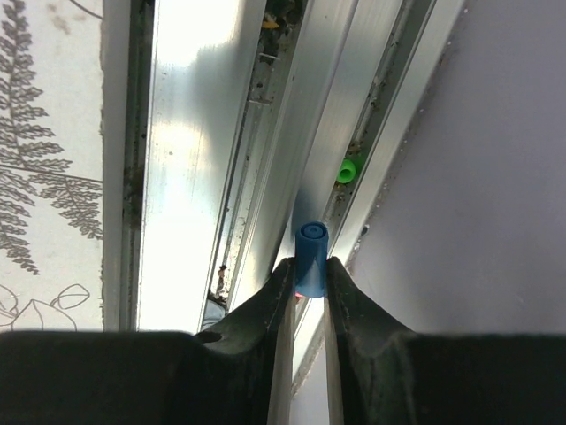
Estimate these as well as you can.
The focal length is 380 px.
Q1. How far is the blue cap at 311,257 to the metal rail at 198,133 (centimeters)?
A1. 6

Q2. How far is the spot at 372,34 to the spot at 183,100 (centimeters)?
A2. 6

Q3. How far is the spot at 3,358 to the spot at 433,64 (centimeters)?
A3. 13

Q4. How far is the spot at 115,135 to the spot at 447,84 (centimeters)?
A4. 10

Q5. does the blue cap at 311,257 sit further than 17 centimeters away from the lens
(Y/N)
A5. N.

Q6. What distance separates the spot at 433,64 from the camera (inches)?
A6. 5

